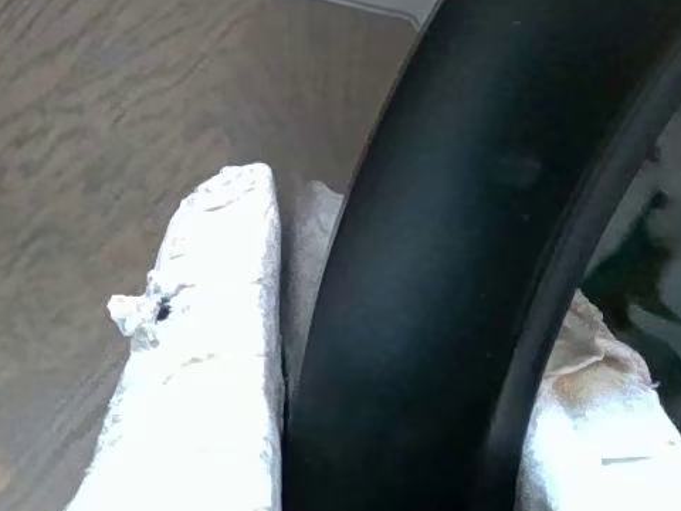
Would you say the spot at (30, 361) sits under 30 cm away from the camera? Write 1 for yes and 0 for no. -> 0
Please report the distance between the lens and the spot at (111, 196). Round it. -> It's 59 cm away.
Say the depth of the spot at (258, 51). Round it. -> Maybe 57 cm.
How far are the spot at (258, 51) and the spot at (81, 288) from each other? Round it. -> Looks like 20 cm.
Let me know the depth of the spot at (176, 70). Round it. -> About 57 cm from the camera.
